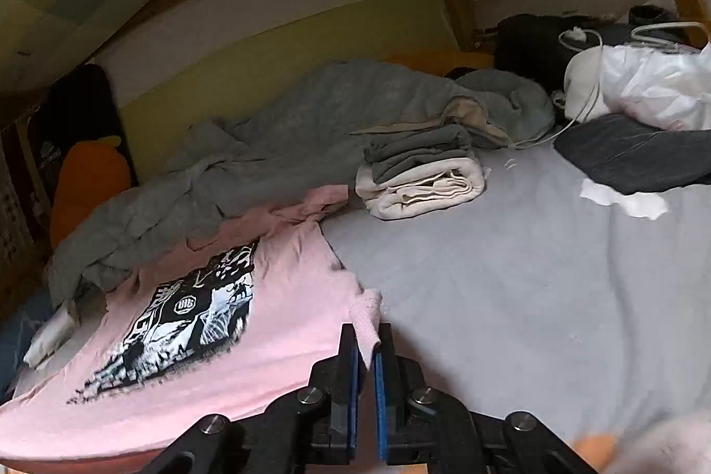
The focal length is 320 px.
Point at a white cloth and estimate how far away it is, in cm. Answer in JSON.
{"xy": [442, 184], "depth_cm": 40.7}
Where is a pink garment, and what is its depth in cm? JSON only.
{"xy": [275, 329], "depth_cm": 29.0}
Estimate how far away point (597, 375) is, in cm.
14.4
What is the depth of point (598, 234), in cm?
23.5
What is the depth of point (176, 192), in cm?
73.0
